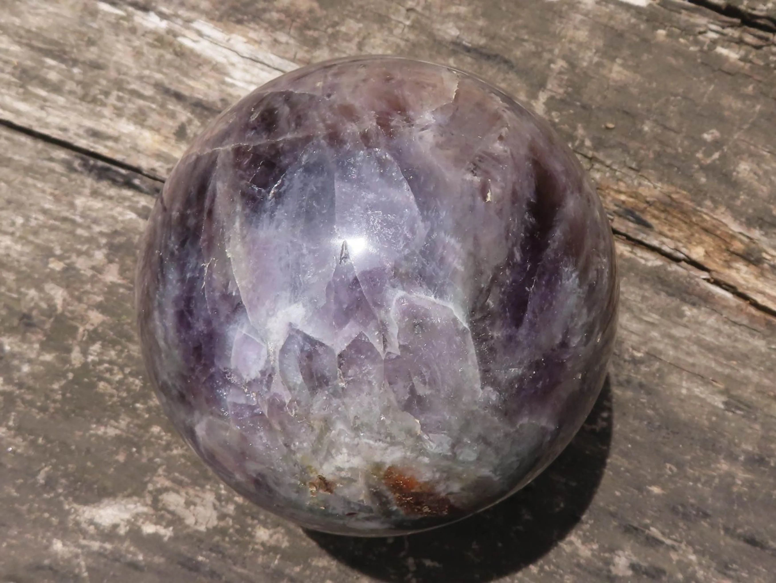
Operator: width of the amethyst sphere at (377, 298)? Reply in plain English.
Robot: About 0.064 meters, judging by the image.
